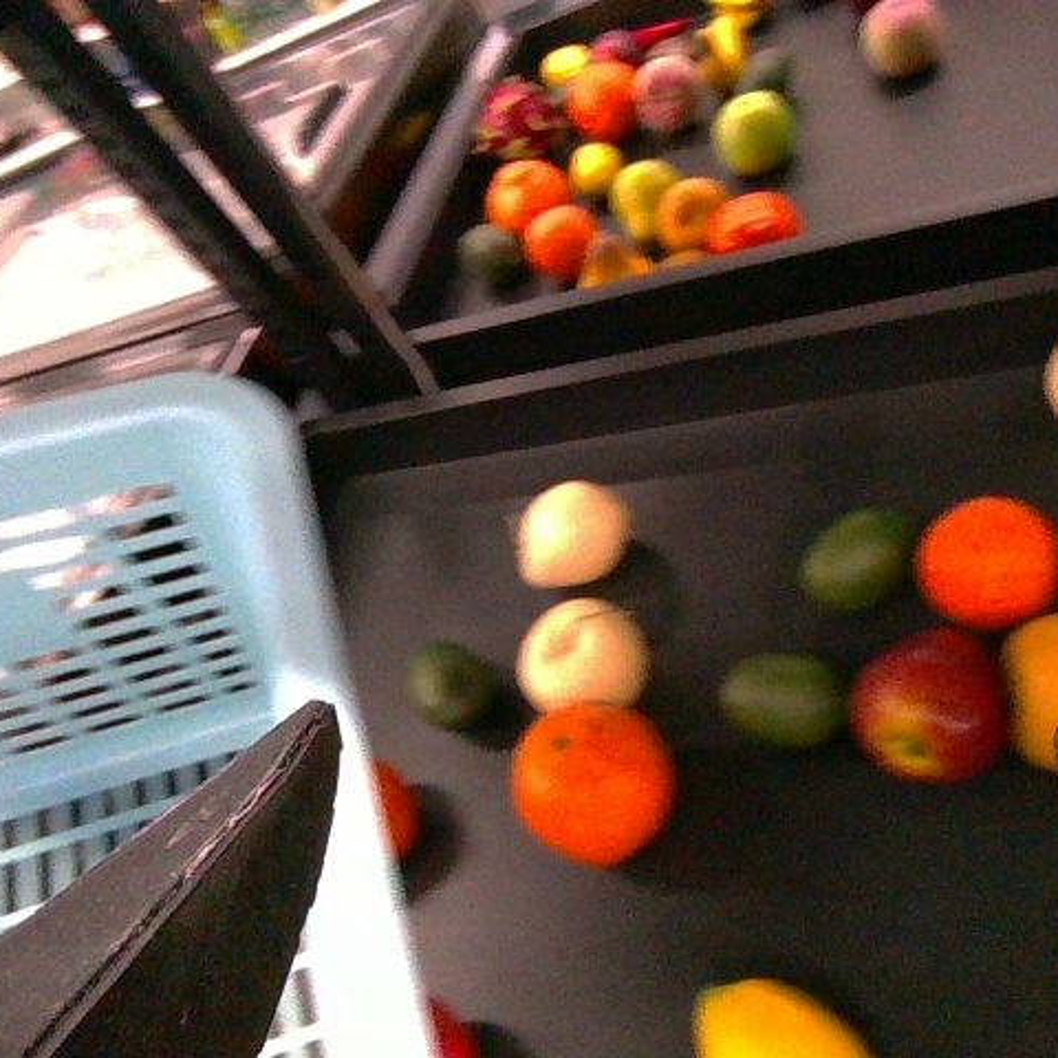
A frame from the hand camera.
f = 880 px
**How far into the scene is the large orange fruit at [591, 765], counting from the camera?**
0.50 m

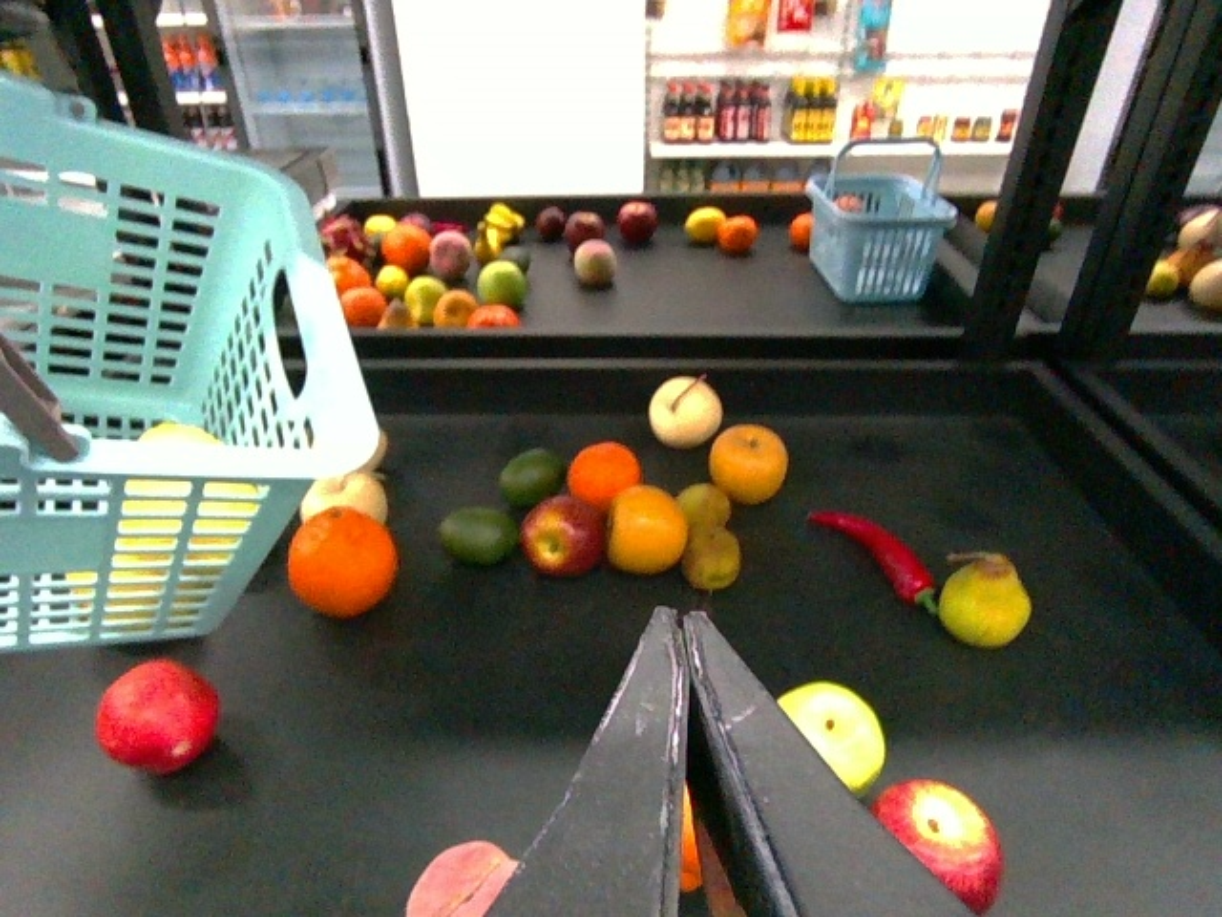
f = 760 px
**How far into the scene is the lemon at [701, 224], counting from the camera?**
1.59 m

